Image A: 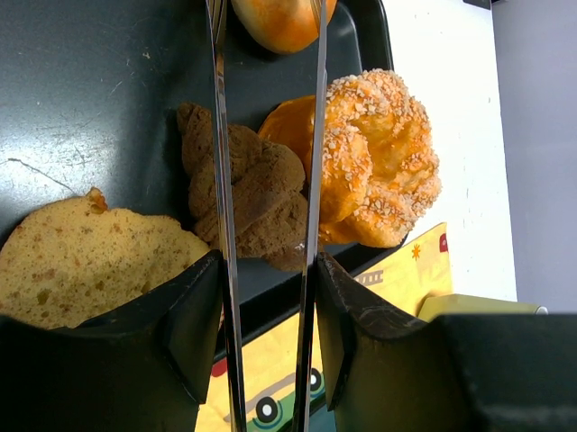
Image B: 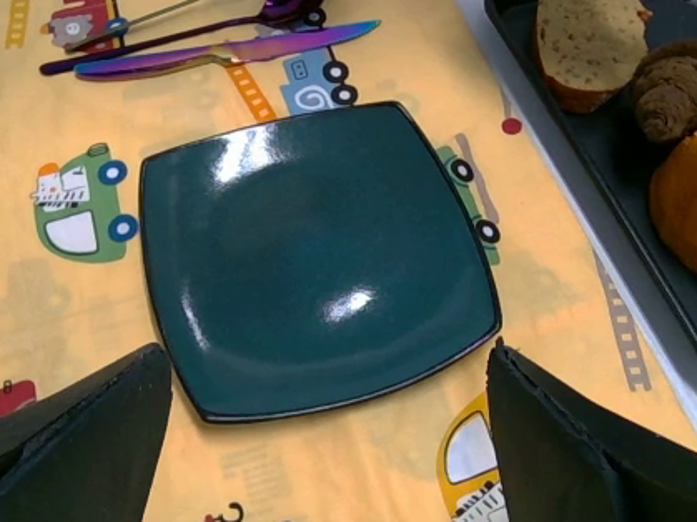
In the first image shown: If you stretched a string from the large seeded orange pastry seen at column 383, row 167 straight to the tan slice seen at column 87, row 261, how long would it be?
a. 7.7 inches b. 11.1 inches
a.
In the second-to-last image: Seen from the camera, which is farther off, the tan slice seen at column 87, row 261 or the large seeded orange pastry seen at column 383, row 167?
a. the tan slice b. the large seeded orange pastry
b.
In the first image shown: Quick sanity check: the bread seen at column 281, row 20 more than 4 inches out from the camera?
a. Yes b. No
a.
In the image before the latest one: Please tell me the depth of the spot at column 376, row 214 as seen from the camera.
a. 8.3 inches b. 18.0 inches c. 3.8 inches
a.
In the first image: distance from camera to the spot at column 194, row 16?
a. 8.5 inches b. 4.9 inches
a.
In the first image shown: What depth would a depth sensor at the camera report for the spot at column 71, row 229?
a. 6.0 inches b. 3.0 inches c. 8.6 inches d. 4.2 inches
a.
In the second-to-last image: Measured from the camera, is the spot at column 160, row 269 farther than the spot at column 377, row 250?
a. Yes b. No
b.
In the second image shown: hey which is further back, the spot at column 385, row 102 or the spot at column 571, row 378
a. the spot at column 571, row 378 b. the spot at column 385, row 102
b.
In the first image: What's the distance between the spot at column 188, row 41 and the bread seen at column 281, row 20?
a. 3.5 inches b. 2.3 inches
b.
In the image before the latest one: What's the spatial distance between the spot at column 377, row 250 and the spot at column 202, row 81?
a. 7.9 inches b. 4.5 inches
a.
